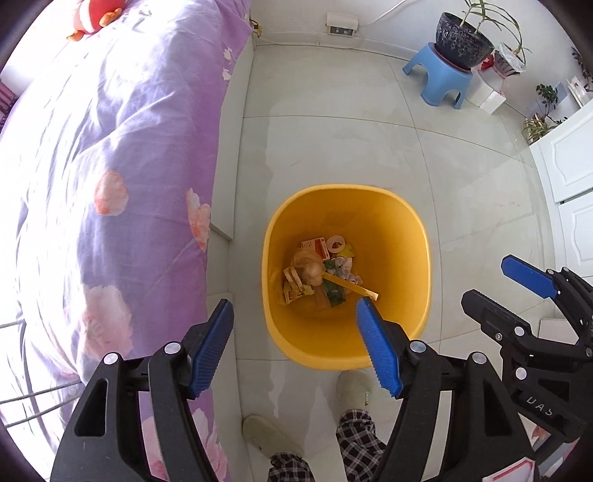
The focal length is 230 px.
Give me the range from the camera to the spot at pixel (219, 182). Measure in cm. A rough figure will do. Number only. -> 49
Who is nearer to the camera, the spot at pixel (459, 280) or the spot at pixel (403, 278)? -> spot at pixel (403, 278)
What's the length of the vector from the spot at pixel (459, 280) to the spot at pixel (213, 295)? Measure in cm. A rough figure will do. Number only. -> 76
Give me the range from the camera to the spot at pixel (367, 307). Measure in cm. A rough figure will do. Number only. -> 10
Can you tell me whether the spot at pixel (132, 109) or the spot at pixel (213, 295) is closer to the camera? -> spot at pixel (132, 109)
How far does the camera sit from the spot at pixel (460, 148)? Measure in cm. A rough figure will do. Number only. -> 71
